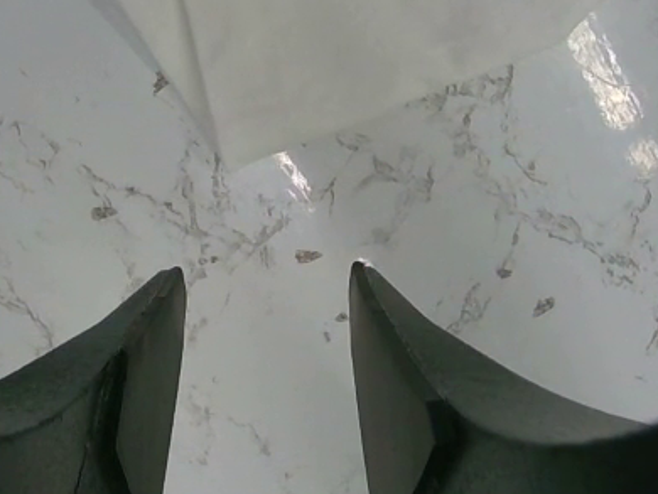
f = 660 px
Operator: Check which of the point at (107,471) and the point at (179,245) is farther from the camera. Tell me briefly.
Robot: Farther: the point at (179,245)
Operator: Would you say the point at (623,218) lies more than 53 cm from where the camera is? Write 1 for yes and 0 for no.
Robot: 0
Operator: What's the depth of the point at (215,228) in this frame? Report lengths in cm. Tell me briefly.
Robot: 26.9 cm or so.
